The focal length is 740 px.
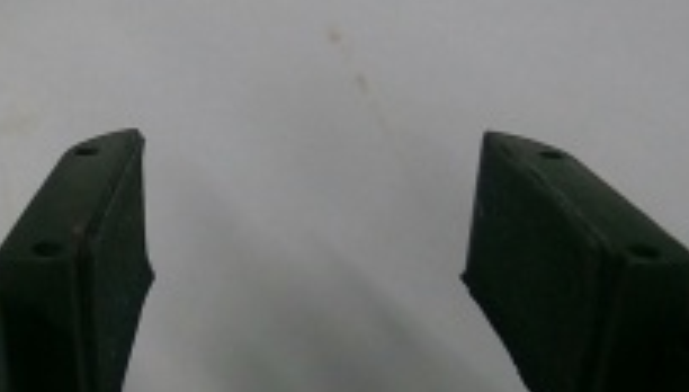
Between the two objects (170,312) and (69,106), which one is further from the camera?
(69,106)

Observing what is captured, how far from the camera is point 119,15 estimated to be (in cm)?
16.2

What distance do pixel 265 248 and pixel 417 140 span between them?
3.7 centimetres

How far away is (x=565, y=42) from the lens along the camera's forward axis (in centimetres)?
15.9

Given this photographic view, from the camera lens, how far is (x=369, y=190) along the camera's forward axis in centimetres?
14.1

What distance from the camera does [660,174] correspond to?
0.145m

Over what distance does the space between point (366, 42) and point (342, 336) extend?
2.54 inches

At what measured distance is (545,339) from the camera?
0.088m

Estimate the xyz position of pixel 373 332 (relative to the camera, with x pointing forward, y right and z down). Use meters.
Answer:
(0.129, 0.004, 0.023)

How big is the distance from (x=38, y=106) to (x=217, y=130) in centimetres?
4.0

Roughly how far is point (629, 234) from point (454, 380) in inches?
2.13

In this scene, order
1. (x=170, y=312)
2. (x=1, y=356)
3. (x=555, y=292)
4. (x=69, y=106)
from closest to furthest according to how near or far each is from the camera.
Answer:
(x=1, y=356)
(x=555, y=292)
(x=170, y=312)
(x=69, y=106)

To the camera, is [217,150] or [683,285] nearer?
[683,285]

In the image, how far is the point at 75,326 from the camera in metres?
0.071

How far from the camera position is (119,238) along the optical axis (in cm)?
8.5

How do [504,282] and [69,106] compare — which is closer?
[504,282]

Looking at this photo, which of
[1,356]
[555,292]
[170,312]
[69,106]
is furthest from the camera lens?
[69,106]

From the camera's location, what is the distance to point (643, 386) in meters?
0.080

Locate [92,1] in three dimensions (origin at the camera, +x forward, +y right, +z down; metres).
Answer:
(0.165, -0.059, -0.046)

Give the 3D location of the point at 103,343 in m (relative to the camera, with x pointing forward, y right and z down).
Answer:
(0.076, -0.026, 0.016)

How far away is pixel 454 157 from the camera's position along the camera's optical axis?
0.476 feet

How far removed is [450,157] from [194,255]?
0.172ft
